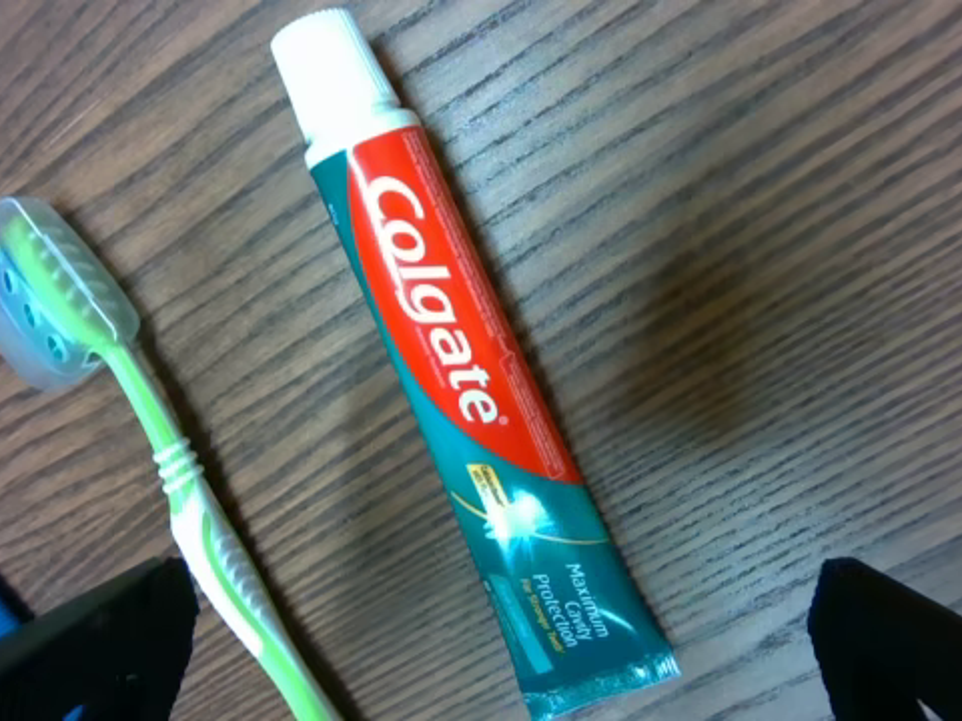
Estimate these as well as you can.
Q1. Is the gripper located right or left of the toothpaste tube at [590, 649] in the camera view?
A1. left

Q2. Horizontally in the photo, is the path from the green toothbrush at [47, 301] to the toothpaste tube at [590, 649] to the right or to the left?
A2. right

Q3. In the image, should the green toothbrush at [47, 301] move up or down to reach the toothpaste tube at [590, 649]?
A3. down

